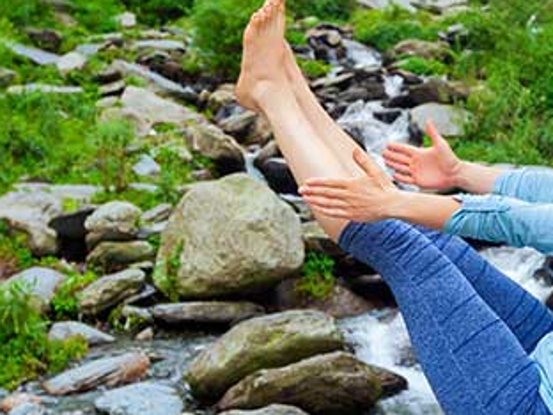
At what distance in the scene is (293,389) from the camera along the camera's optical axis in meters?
7.74

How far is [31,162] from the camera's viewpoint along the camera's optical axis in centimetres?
1294

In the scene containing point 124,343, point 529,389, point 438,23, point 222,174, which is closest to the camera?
point 529,389

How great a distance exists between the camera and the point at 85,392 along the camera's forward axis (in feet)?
27.4

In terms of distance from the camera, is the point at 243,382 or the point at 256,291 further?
the point at 256,291

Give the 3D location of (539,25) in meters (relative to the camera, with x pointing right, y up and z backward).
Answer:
(5.95, 4.11, -22.76)

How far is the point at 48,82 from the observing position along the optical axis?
16.5 meters

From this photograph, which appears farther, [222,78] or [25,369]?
[222,78]

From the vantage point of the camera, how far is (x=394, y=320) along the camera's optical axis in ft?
33.1

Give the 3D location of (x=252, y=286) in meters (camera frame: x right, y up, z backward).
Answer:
(-0.23, -0.78, -10.03)

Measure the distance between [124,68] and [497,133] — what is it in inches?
256

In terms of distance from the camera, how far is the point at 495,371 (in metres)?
2.97

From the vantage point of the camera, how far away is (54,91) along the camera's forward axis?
15.5 metres

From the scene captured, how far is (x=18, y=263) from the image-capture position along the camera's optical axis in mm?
10653

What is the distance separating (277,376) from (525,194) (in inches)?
186

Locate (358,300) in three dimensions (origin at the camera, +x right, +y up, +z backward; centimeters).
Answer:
(87, -98, -1057)

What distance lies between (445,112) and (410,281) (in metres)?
14.4

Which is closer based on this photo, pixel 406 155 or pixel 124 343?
pixel 406 155

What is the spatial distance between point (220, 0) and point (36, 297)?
10689 mm

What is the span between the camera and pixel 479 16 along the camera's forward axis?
21897mm

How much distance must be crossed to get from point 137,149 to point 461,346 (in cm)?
1105

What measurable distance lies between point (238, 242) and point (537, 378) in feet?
23.1

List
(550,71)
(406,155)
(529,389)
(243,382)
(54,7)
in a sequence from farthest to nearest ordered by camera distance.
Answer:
(54,7), (550,71), (243,382), (406,155), (529,389)
